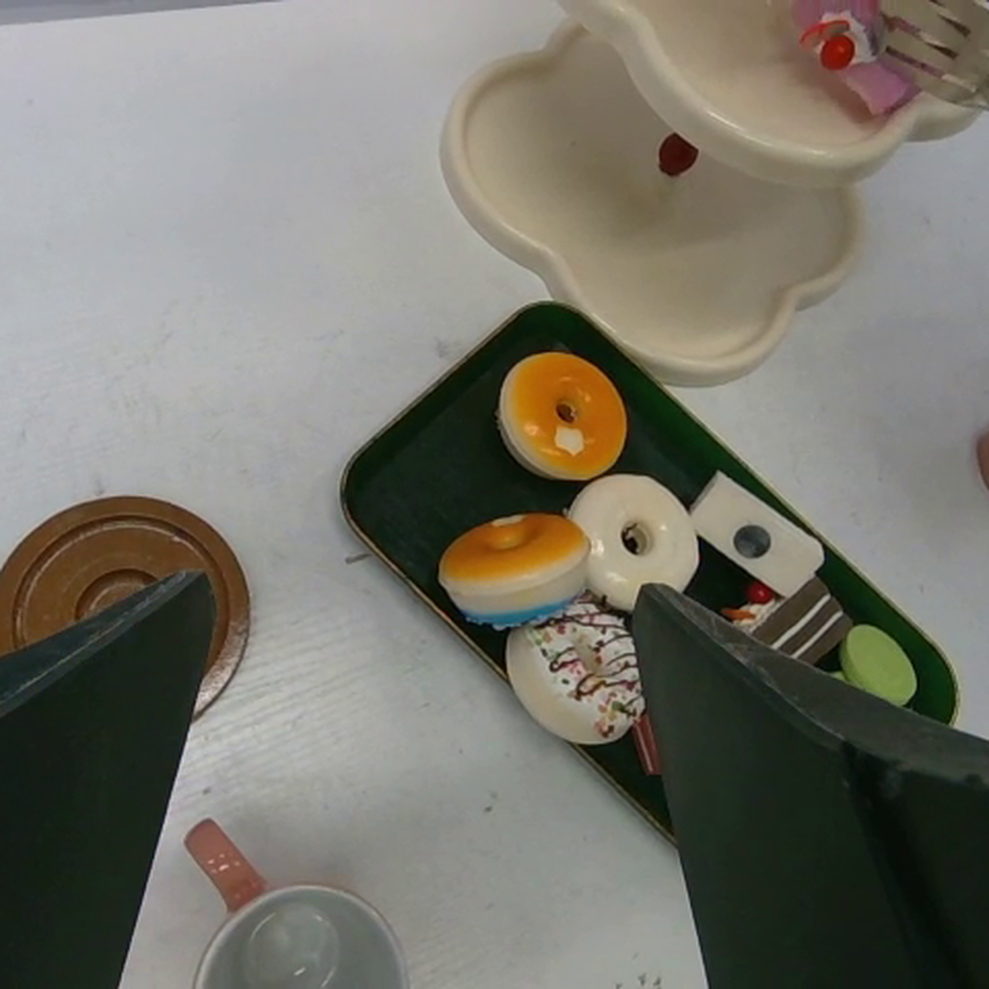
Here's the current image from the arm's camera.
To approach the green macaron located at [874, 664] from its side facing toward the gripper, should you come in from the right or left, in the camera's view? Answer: Left.
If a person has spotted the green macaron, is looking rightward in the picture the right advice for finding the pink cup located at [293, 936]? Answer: No.
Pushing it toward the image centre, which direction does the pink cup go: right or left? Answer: Right.
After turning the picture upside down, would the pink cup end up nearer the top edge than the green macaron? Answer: Yes.
